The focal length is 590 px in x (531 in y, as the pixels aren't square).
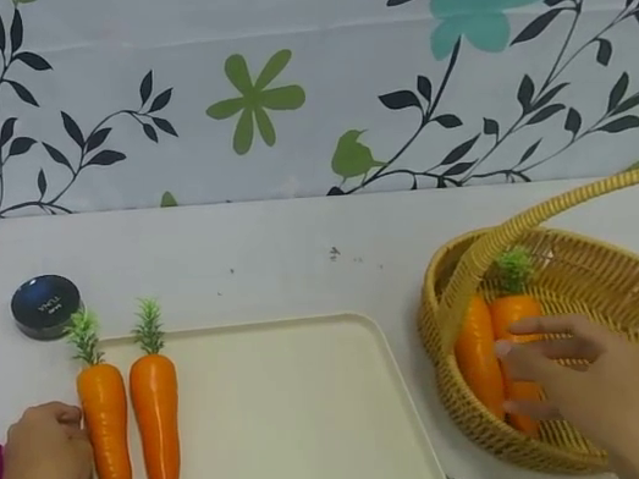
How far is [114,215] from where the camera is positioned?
0.693 m

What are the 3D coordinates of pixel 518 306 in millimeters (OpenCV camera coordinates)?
(178, 71, 631)

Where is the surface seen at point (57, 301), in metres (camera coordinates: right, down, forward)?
(-0.265, 0.071, 0.562)

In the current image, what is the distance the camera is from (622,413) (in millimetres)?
417

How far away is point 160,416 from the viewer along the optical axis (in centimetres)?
50.6

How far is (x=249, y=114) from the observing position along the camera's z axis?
0.625 meters

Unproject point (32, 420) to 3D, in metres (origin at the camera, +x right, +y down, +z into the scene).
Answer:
(-0.225, 0.163, 0.430)

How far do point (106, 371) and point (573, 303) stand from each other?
479 millimetres

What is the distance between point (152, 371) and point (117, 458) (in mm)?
90

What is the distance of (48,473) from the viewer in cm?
38.2

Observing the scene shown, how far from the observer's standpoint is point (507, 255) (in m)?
0.644

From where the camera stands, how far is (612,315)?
68.8 cm

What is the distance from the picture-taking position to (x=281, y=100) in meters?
0.626

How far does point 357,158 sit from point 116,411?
1.378 ft

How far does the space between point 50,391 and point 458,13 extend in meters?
0.557

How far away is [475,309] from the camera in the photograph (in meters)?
0.620
